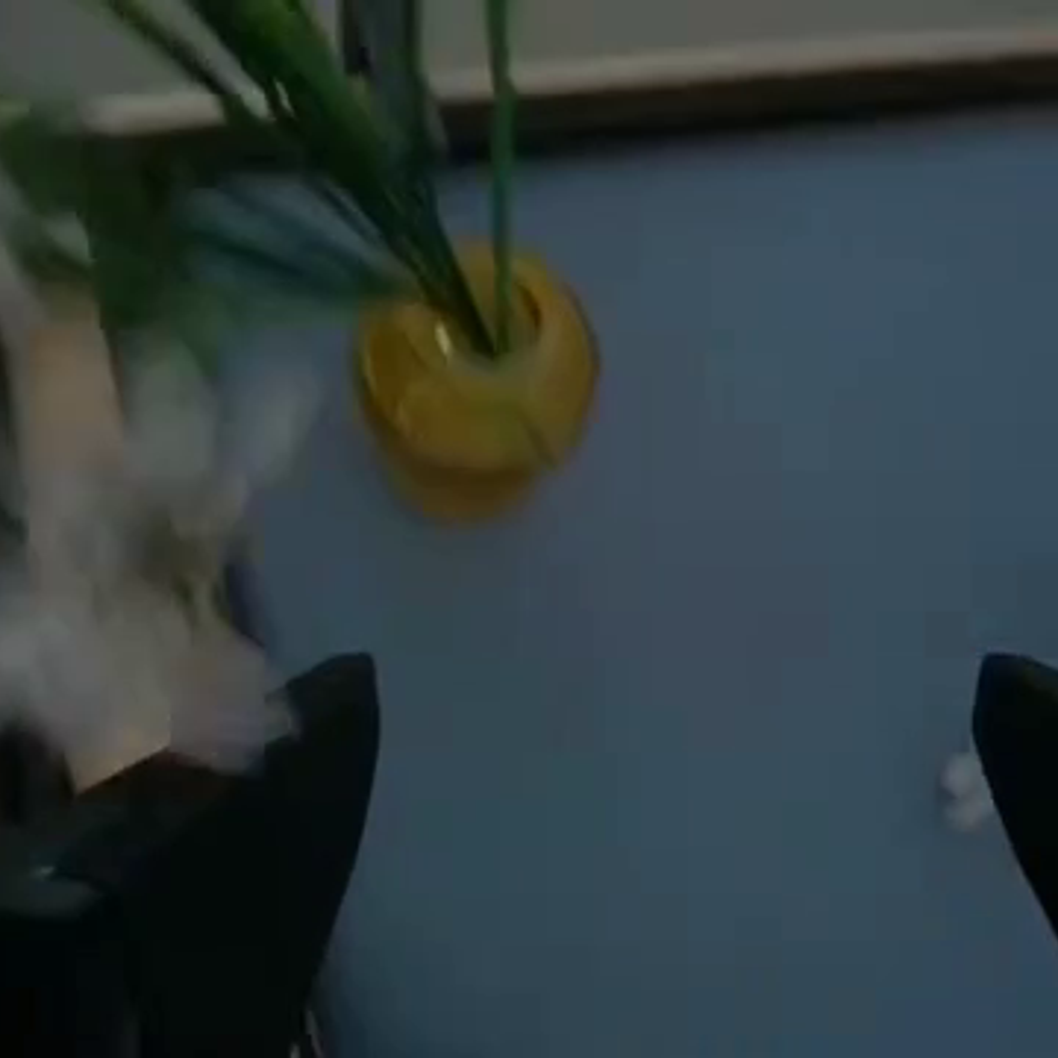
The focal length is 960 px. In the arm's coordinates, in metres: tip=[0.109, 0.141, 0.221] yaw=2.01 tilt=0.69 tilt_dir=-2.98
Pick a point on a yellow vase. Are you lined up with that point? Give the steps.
Yellow vase: at (477, 377)
Spot straight below the gripper: (487, 795)
Offset right in the image ≈ -0.016 m
Offset up in the image ≈ 0.104 m
Image right, in the arm's axes = (cos(yaw), sin(yaw)) = (cos(2.01), sin(2.01)) = (-0.425, 0.905)
Image up, in the arm's axes = (-sin(yaw), cos(yaw)) = (-0.905, -0.425)
Move = offset right × image right + offset up × image up = -0.016 × (-0.425, 0.905) + 0.104 × (-0.905, -0.425) = (-0.087, -0.059) m
Target = tip + move = (0.109, 0.141) + (-0.087, -0.059) = (0.022, 0.082) m
Length of the move = √((-0.087)² + (-0.059)²) = 0.105 m
Lined up (within 0.02 m)? 0.105 ≥ 0.02, so no
